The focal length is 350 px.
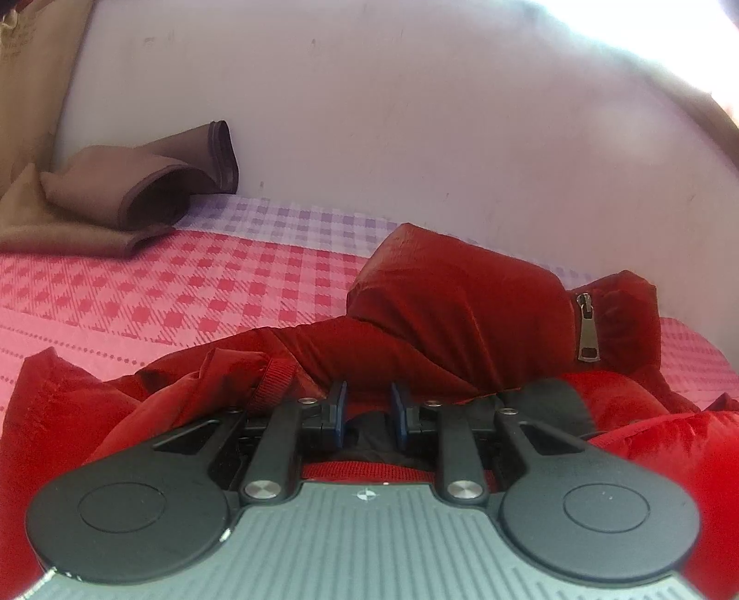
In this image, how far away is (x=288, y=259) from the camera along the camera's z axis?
12.16 inches

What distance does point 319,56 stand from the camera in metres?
0.299

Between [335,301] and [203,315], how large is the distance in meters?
0.106

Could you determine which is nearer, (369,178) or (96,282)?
(96,282)

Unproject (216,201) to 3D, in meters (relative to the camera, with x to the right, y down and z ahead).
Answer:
(-0.173, -0.128, 0.364)

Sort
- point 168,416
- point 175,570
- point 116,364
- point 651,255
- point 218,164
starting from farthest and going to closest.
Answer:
point 651,255 → point 218,164 → point 116,364 → point 168,416 → point 175,570

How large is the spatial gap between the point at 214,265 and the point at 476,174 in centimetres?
32.7

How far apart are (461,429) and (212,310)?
20.0cm

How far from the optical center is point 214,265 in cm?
27.3

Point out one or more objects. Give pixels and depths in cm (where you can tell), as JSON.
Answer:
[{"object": "ribbed cuff", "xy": [272, 383], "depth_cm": 10.0}, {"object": "puffy red jacket", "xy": [461, 313]}, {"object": "pale wall", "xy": [415, 115], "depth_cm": 34.0}, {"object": "brown folded garment", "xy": [138, 194], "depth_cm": 24.4}]

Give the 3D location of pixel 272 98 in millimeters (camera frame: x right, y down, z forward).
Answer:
(-102, -240, 325)

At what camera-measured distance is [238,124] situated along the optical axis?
13.35 inches

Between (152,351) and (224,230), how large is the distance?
0.179m

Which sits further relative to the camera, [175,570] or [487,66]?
[487,66]

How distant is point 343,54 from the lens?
29.7 cm

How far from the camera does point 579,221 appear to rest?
440mm

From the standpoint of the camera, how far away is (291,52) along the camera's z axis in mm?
295

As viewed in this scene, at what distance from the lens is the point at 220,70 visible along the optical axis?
302 millimetres
